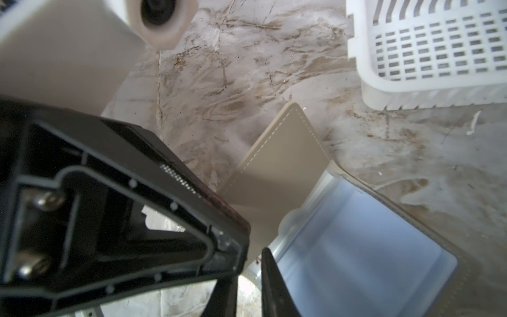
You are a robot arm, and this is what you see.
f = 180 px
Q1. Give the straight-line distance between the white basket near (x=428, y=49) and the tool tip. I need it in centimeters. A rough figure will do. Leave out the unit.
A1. 19

